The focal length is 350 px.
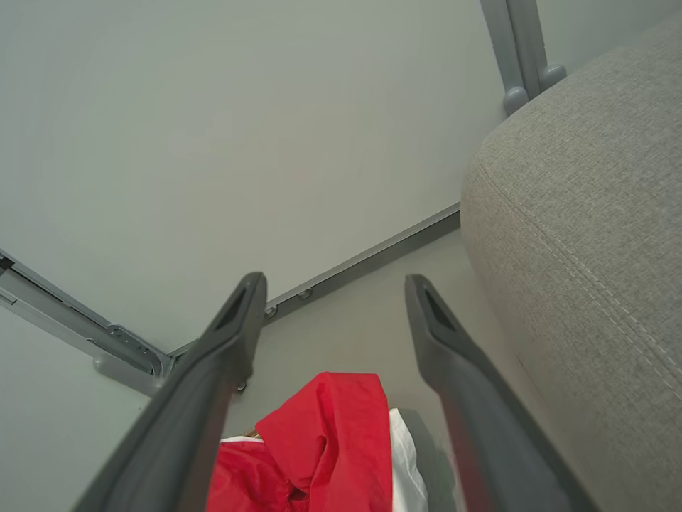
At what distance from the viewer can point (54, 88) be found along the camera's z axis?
0.483 meters

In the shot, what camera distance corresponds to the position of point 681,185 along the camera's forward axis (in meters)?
0.200

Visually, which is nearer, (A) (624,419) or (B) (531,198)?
(A) (624,419)

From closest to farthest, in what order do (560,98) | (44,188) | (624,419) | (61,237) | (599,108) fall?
(624,419) < (599,108) < (560,98) < (44,188) < (61,237)

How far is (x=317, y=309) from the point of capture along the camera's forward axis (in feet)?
2.711

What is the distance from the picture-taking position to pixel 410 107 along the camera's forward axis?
58.4 cm

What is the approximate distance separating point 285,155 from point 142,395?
0.611 metres

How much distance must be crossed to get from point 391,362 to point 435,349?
0.579m

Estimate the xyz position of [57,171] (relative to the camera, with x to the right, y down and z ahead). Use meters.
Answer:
(-0.486, -0.145, 0.560)

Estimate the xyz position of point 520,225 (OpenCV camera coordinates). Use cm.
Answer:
(14.2, -2.4, 28.2)

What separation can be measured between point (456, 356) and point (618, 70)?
346 millimetres

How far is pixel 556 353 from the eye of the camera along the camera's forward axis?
0.244 meters

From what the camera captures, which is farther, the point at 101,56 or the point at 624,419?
the point at 101,56

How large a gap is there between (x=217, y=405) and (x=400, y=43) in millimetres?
585

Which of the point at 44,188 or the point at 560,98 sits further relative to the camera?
the point at 44,188

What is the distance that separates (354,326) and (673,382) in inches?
23.06

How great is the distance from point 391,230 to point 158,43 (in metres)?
0.514

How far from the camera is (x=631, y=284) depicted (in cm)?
19.7

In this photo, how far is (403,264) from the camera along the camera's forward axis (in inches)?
30.72

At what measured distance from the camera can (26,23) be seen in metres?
0.428

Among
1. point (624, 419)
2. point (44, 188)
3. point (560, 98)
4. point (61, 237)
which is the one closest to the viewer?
point (624, 419)

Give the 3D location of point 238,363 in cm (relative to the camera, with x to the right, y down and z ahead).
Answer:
(-2.5, 2.6, 8.3)

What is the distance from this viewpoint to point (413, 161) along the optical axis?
0.644m
